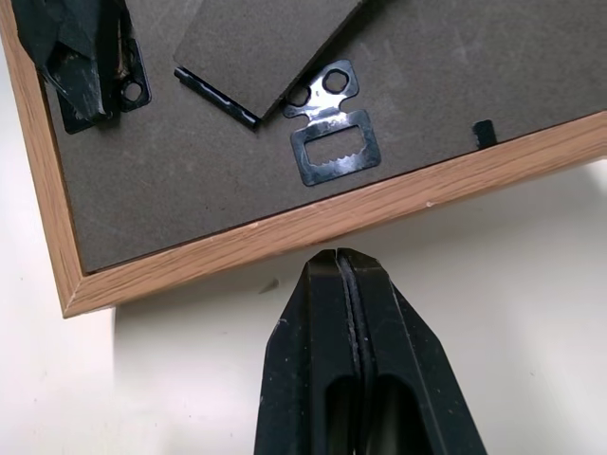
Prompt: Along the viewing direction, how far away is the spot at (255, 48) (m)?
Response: 0.106 metres.

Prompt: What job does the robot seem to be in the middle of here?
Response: Handling the back of a picture frame

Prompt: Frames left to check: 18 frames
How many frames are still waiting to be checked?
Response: 18 frames

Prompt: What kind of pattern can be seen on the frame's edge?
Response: Wood grain

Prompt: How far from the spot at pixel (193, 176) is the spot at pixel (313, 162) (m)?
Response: 0.036 metres.

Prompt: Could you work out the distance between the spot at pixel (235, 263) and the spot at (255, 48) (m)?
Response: 0.062 metres.

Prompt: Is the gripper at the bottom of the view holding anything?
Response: No, it appears to be empty

